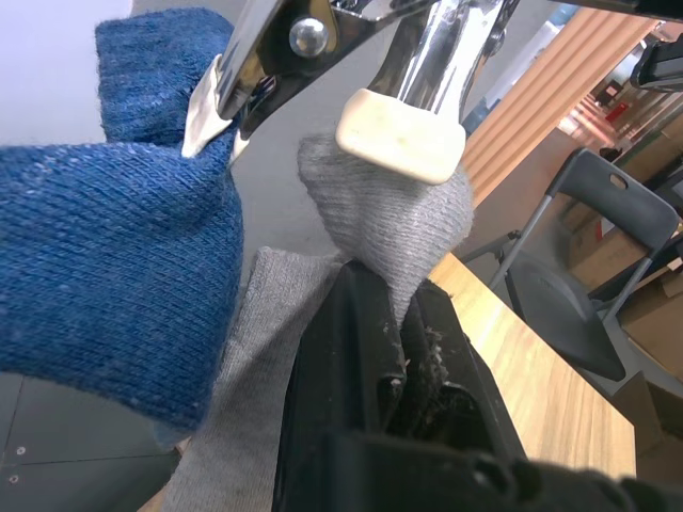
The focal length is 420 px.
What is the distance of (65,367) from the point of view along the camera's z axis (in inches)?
2.69

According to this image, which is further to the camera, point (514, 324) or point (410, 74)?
point (514, 324)

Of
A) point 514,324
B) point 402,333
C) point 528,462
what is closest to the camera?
point 528,462

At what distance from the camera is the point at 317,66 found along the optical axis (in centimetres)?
7.1

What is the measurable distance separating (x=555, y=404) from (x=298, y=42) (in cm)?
47.0

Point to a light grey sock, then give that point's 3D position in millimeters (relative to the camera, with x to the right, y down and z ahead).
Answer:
(422, 219), at (14, -7, 74)

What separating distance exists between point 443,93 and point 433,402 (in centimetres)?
4.7

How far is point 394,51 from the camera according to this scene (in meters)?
0.068

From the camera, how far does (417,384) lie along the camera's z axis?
0.212ft

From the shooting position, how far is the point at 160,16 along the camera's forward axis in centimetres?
10.8

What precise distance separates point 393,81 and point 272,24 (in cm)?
2.1

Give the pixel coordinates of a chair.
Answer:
(581, 267)

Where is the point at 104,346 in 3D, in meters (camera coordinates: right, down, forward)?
(-0.042, 0.016, 0.074)

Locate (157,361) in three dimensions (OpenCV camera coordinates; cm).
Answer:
(-3.8, 2.1, 8.6)

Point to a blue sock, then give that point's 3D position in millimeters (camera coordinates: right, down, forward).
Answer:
(96, 277), at (-42, 4, 71)

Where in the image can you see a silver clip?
(400, 129)

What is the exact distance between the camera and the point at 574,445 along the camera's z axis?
406 millimetres

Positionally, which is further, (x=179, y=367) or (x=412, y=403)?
(x=179, y=367)

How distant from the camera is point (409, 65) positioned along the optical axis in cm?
6.6

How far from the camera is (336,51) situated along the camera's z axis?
0.226 ft

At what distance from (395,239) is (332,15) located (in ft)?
0.125
